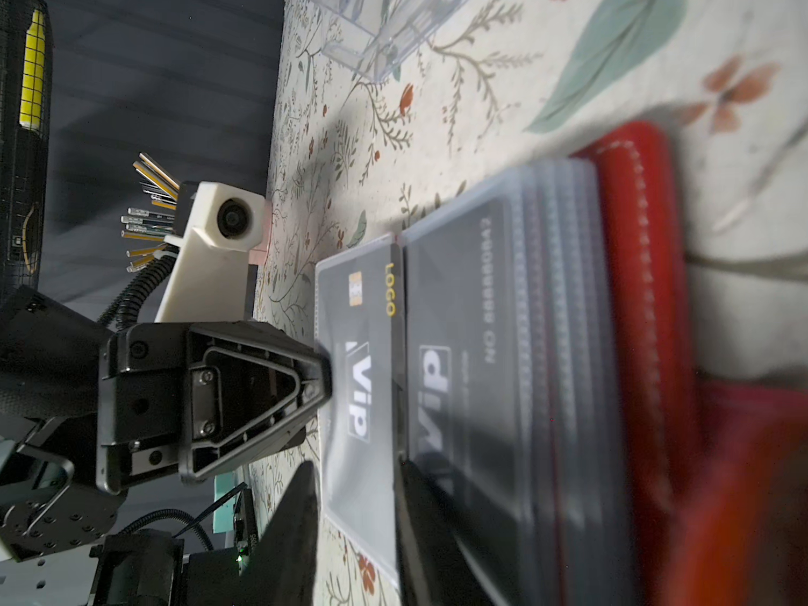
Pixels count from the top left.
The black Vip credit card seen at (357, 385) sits 3.0 centimeters from the gripper's fingertips.
